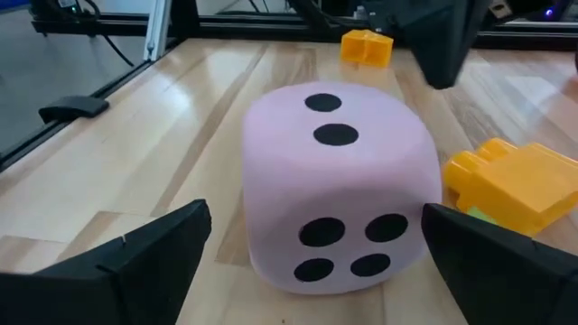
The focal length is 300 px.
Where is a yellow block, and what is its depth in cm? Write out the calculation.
Location: (366, 46)
Endpoints: (342, 42), (391, 52)
Apparent size = √((391 - 342)² + (52 - 42)²) = 50 px
Physical size ≈ 6.6 cm
Depth = focal length × physical size / apparent size = 300 × 6.6 / 50 = 39.6 cm
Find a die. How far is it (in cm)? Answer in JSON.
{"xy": [341, 180], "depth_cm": 9.7}
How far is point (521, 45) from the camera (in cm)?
43.3
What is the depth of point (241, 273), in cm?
15.4
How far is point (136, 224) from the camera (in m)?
0.180
